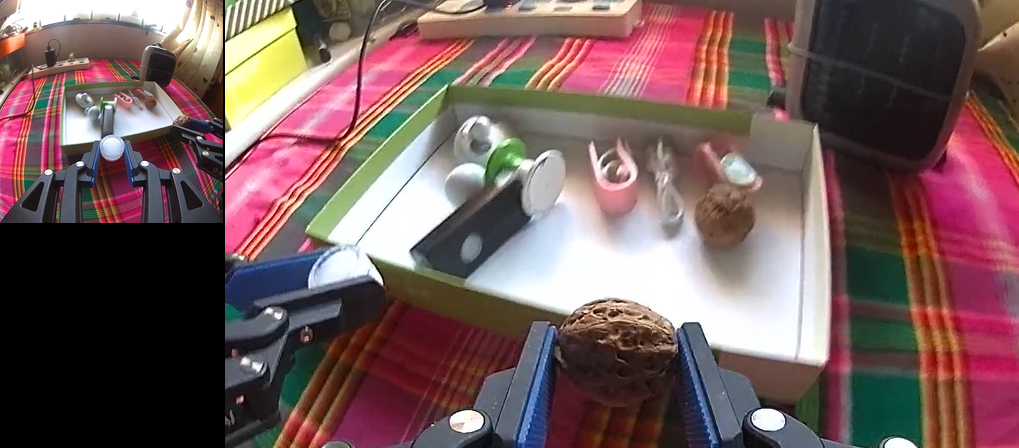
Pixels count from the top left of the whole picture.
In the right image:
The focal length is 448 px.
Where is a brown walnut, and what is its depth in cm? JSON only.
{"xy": [618, 359], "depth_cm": 10.2}
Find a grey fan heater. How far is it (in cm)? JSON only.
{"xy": [881, 54], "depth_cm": 20.8}
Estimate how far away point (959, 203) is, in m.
0.230
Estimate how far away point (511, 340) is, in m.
0.184
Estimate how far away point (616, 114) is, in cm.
25.9
